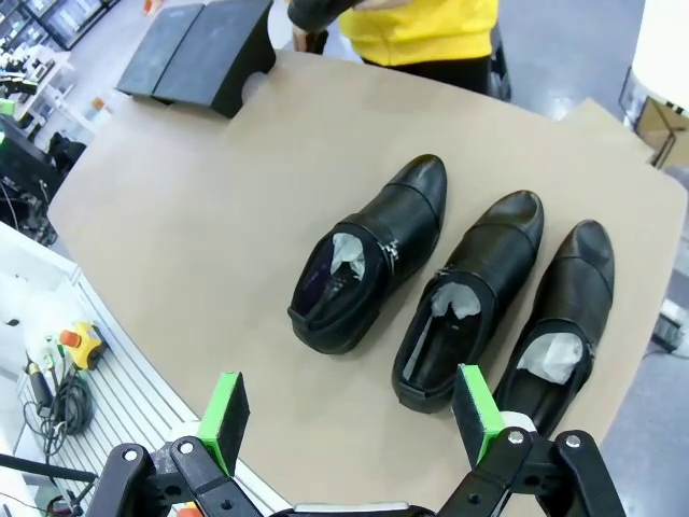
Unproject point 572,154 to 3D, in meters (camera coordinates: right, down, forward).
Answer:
(0.298, -0.148, 0.439)

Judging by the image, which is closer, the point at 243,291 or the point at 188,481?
the point at 188,481

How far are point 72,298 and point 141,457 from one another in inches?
38.62

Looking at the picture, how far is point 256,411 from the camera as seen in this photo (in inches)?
17.72

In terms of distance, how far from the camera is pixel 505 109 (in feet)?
1.618

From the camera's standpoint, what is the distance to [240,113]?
665 millimetres

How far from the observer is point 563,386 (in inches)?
12.23

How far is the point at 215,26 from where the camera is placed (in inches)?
25.73

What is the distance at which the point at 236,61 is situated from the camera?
611 mm

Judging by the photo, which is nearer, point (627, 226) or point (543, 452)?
point (543, 452)

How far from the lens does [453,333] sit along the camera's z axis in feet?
1.258

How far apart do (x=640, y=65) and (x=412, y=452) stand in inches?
26.91

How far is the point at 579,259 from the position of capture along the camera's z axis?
0.356 meters

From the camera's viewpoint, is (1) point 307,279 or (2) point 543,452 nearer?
(2) point 543,452

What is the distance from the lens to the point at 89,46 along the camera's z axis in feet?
12.527

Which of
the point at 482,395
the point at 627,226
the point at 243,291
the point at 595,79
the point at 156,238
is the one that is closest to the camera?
the point at 482,395

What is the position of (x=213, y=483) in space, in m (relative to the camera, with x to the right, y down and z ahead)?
(-0.031, 0.050, 0.078)

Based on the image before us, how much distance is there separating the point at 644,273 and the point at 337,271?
1.169 feet

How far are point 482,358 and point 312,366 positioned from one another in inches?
7.67

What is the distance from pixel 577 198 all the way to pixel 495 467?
44.0 cm

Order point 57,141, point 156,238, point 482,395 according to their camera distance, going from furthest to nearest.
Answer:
point 57,141
point 156,238
point 482,395

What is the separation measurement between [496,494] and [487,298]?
271mm

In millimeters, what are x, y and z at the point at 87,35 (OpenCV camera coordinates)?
(-3841, -3473, 4186)
